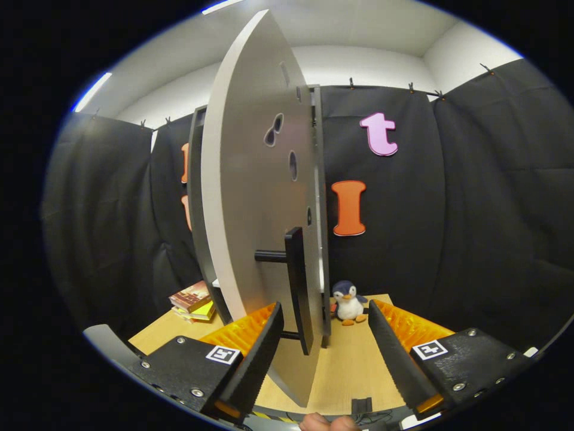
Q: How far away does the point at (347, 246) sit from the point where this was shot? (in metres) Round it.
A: 0.98 metres.
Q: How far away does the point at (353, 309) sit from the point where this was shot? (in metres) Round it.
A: 0.67 metres.
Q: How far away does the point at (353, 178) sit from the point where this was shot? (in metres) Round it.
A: 0.93 metres.
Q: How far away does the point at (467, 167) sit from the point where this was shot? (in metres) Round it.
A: 0.63 metres.
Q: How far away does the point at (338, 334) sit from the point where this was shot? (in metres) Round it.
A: 0.59 metres.
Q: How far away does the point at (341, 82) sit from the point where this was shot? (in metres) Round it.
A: 0.88 metres.
